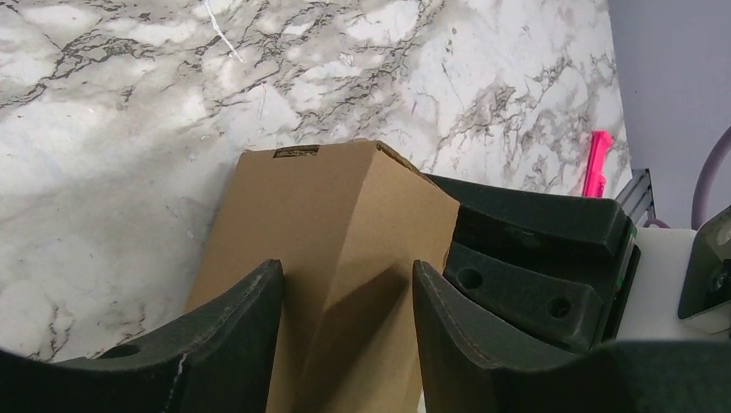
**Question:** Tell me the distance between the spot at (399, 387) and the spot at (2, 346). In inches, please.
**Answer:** Approx. 5.8 in.

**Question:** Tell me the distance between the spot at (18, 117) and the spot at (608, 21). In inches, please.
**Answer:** Approx. 26.0 in.

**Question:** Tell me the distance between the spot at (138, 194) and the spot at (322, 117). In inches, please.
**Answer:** Approx. 4.4 in.

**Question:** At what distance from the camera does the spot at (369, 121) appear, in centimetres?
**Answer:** Approx. 28.4 cm.

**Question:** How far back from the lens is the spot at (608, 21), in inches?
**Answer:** Approx. 23.0 in.

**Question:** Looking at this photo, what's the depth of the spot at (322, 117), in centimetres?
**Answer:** Approx. 25.8 cm.

